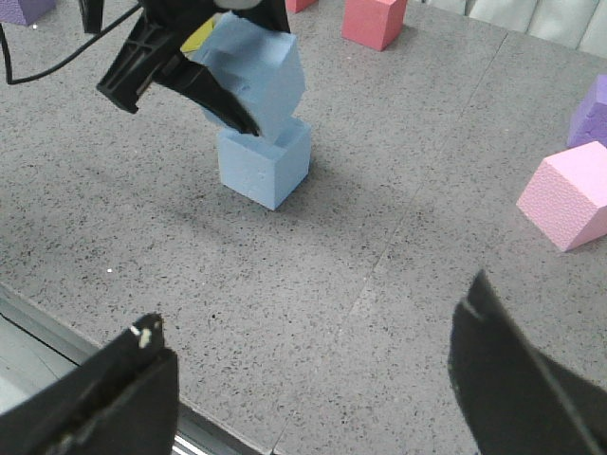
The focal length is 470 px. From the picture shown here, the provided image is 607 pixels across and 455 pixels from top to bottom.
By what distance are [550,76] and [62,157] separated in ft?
1.859

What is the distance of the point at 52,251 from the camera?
14.72 inches

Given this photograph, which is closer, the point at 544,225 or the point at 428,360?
the point at 428,360

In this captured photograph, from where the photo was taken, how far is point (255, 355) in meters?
0.328

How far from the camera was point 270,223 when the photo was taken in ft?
1.332

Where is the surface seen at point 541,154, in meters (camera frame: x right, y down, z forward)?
(0.249, -0.065, 0.489)

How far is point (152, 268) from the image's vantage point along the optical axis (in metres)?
0.369

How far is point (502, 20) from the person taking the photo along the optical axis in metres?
0.658

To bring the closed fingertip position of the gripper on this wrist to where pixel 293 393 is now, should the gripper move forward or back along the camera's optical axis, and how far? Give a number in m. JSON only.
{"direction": "forward", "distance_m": 0.196}

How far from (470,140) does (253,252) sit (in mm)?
268

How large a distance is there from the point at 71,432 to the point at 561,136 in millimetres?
554

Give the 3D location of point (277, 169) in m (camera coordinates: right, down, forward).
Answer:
(-0.019, -0.039, 0.380)

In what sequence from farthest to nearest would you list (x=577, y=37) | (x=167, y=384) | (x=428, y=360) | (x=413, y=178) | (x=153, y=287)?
(x=577, y=37) → (x=413, y=178) → (x=153, y=287) → (x=428, y=360) → (x=167, y=384)

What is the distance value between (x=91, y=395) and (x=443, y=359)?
0.300m

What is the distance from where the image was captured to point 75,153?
447mm

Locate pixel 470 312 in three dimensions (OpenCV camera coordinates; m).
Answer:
(0.039, 0.022, 0.107)

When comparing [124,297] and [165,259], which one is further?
[165,259]

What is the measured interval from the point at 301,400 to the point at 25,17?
0.565 meters

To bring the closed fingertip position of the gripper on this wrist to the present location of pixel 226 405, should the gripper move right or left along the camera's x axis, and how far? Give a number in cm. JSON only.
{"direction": "left", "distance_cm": 5.1}

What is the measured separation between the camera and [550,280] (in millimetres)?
385

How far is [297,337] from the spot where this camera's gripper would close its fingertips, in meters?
0.230

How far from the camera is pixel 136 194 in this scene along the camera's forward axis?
0.417m

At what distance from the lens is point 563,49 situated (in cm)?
63.0

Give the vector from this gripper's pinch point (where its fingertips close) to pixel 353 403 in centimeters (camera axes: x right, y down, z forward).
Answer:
(3.2, 9.2, 19.5)

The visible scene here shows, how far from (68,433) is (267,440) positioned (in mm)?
249

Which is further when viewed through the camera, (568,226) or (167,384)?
(568,226)

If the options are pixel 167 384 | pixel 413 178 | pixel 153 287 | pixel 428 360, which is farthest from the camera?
pixel 413 178
